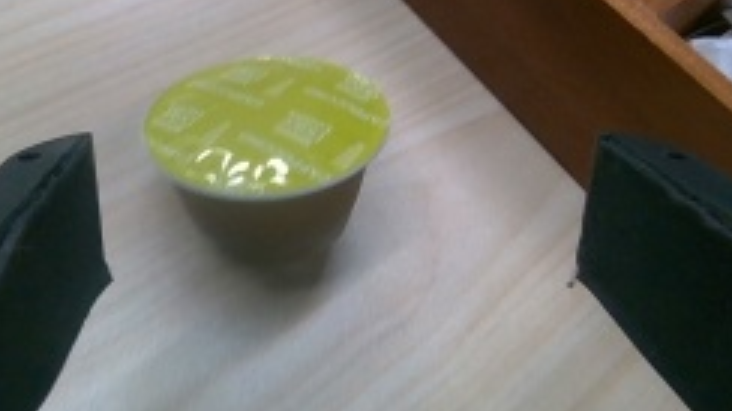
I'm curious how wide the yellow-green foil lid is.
From the image, the width of the yellow-green foil lid is estimated at 5.1cm.
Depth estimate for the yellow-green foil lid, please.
The photo places the yellow-green foil lid at a depth of 13.8cm.
